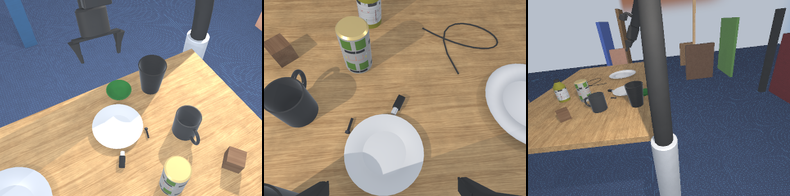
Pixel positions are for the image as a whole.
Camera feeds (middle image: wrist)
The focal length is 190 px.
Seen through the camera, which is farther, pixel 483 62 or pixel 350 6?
pixel 350 6

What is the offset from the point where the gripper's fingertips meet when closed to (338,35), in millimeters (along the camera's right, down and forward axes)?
(-107, -180, 230)

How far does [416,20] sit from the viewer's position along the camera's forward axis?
1.815 feet

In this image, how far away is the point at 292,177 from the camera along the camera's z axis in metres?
0.351

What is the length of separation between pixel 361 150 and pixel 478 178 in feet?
0.786

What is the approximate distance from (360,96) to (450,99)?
0.214m

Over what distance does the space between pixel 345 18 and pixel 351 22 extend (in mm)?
16

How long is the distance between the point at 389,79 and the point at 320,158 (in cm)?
23.2

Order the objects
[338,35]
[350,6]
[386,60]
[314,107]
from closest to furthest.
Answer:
[338,35], [314,107], [386,60], [350,6]

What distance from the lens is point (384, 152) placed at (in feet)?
1.233

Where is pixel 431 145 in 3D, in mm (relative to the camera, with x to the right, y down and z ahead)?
(76, 100, 391)

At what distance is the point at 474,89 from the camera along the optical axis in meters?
0.456

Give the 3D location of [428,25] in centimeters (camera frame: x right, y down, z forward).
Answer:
(10.1, -21.6, 54.7)

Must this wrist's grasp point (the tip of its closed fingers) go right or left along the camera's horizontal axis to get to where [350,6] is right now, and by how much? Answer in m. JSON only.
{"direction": "left", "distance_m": 0.135}

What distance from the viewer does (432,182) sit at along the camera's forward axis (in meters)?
0.359

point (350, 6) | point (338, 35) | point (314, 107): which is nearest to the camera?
point (338, 35)

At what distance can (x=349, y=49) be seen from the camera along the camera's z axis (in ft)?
1.237

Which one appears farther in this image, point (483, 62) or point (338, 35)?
point (483, 62)

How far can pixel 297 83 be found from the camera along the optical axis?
0.361m

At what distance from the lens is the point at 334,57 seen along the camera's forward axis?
1.570 feet

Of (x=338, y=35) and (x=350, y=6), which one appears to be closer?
(x=338, y=35)

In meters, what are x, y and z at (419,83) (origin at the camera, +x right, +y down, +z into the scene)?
(0.061, -0.035, 0.456)

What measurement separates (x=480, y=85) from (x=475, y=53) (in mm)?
101

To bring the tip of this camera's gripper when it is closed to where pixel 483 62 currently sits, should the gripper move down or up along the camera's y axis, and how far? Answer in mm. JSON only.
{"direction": "up", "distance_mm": 156}

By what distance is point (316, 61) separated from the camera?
471mm

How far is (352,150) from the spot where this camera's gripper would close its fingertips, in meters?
0.258

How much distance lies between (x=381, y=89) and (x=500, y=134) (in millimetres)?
285
